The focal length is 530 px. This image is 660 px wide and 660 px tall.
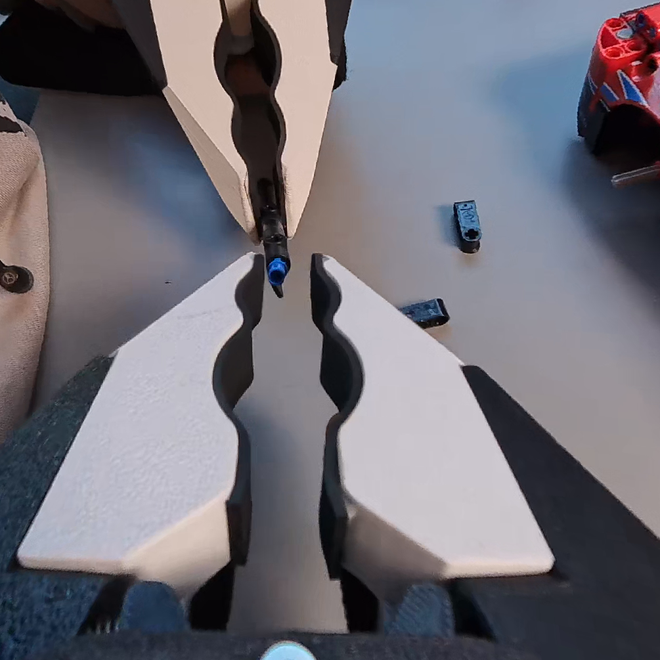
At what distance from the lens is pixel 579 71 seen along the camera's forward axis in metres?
0.254

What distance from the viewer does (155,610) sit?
58mm

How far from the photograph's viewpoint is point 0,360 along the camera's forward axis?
20.5cm

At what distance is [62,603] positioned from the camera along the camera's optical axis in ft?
0.191

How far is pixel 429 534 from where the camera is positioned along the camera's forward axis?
2.70 inches

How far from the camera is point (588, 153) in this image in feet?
0.755

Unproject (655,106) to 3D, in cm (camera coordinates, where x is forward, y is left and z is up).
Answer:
(18.3, -10.8, 7.5)

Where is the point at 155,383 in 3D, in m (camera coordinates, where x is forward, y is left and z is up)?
(0.088, 0.030, -0.009)

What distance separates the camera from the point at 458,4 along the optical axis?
0.293 metres

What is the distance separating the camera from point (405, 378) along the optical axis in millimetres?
93

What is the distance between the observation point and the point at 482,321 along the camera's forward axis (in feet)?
0.661

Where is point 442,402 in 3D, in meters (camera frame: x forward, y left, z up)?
(0.089, -0.018, -0.012)

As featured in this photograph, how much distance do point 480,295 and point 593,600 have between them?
0.499 ft
